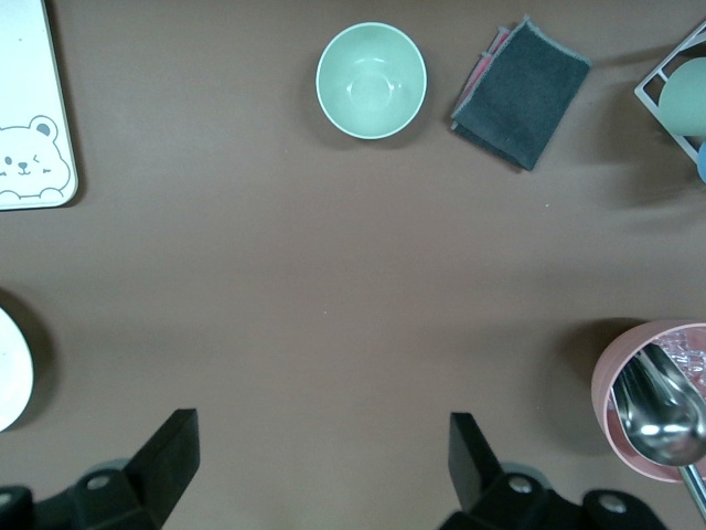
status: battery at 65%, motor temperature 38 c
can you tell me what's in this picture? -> a robot gripper's two black fingers reach in over a plain surface with a green bowl, folded cloths, a pink container holding a spoon, a white board with a bear drawing, and a few items cut off at the edges.
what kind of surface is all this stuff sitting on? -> it's all on a plain, smooth grayish-brown surface.
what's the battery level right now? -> the battery is at 65%.
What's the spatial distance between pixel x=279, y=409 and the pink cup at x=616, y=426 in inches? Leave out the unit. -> 16.7
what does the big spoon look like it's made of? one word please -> metal
